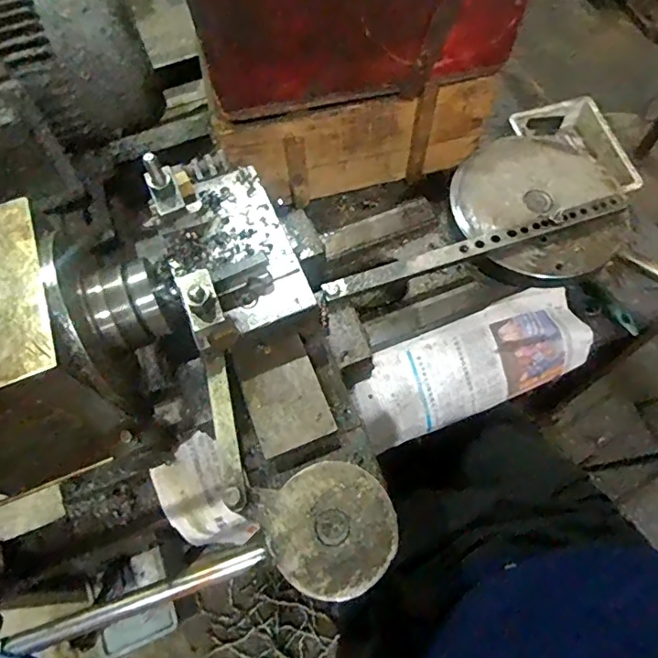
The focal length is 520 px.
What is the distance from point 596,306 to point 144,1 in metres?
1.041

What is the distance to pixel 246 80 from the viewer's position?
1.853ft

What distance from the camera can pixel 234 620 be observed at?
3.852 feet

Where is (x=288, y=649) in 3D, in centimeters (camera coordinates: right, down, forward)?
(-8.9, 70.3, 114.6)

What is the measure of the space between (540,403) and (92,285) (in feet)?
3.983

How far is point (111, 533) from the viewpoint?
61.0 centimetres

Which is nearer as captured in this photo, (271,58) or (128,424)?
(128,424)

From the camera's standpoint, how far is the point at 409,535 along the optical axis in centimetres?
58.8

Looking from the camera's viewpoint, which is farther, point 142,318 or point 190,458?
point 190,458

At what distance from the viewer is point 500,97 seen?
0.846 metres

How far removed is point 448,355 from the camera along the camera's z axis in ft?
2.023

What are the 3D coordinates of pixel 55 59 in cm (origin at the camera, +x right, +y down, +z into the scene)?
(-29.2, -28.8, 54.3)

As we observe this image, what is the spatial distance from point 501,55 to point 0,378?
613 mm

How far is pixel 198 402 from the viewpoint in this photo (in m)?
0.492

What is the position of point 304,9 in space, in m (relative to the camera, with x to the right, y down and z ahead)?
(-0.025, -0.320, 0.510)

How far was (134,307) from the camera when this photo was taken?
419 millimetres

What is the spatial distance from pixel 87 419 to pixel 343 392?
224 millimetres

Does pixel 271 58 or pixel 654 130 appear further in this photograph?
pixel 654 130

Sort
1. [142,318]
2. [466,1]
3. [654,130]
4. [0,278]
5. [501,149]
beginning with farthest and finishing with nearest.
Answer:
[654,130] > [501,149] > [466,1] > [142,318] > [0,278]

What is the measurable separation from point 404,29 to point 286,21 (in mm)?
125

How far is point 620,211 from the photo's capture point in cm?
55.4

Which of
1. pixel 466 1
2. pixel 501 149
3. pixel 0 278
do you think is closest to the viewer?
pixel 0 278

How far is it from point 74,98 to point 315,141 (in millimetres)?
282
